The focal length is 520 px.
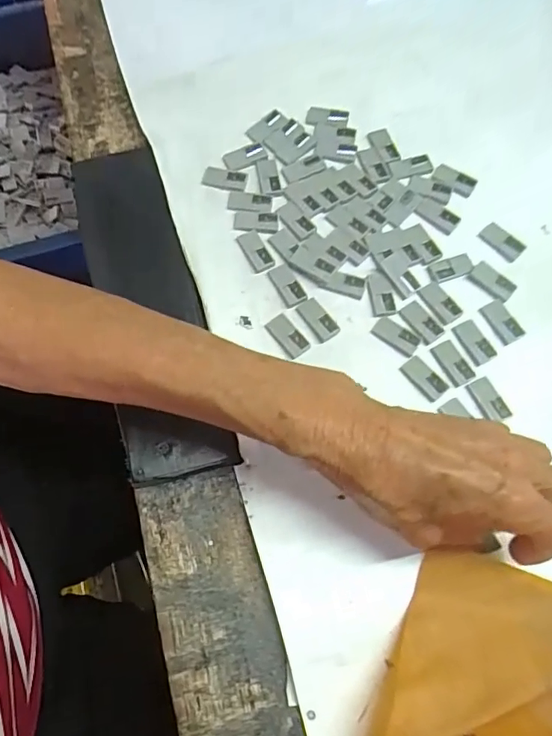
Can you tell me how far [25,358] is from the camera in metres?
0.222

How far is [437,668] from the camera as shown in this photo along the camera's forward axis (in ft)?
0.799

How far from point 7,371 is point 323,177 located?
23.9 centimetres

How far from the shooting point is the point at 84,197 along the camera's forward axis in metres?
0.335

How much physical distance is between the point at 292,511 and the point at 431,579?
7.8 cm

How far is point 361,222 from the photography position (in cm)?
34.9

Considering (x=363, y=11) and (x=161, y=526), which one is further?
(x=363, y=11)

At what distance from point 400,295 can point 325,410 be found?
137 millimetres

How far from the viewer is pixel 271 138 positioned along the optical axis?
368mm

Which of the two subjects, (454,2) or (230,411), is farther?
(454,2)

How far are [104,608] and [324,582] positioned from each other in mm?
215

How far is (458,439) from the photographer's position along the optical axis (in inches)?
9.16

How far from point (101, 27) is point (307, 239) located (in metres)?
0.245

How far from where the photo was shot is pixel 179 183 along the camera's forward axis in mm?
346

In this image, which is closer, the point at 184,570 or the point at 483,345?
the point at 184,570

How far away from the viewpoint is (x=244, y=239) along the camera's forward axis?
1.107ft

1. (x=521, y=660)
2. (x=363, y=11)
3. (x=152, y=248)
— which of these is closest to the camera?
(x=521, y=660)

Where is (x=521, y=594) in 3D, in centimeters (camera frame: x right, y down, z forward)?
(12.3, 11.5, 26.5)

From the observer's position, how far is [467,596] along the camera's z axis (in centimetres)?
26.4

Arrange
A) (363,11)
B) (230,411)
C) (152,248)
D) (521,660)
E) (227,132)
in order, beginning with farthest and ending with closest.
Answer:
(363,11)
(227,132)
(152,248)
(521,660)
(230,411)

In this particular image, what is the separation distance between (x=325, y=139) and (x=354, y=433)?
23.6 centimetres

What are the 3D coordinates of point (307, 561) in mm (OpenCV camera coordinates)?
(16, 101, 265)

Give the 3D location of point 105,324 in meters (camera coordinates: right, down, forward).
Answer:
(-0.078, -0.019, 0.230)
